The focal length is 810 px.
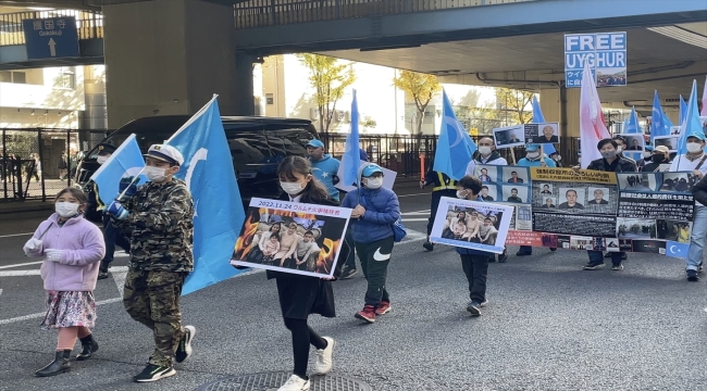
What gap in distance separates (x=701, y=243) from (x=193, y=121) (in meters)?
6.12

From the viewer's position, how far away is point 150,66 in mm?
22922

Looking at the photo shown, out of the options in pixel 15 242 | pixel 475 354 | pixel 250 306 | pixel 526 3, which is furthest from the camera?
pixel 526 3

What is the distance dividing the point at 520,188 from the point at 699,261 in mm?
2499

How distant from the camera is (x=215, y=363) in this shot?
6.14m

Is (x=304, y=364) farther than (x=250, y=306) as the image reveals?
No

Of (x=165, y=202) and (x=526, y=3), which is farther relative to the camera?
(x=526, y=3)

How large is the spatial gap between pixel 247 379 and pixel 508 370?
73.1 inches

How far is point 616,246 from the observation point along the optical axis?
1016cm

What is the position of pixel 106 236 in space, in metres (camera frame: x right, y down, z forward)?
(-3.04, 0.50, 9.99)

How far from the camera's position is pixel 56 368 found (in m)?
5.88

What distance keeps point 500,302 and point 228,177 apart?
324 cm

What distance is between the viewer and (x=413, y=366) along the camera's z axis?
597 centimetres

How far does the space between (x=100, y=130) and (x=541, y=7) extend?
39.9ft

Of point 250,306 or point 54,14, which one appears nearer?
point 250,306

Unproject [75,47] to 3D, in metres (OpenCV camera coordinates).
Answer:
(-9.24, -4.94, 27.03)

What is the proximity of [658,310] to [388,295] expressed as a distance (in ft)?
8.64

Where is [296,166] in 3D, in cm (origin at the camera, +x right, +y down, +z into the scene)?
(-38, -19, 547)

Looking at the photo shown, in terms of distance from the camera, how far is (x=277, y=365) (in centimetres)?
607

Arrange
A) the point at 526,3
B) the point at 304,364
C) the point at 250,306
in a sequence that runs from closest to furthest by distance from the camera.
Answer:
1. the point at 304,364
2. the point at 250,306
3. the point at 526,3

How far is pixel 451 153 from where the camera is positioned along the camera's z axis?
1113cm

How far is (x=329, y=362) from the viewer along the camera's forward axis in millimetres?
5754

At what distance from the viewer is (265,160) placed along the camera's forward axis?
1470 centimetres
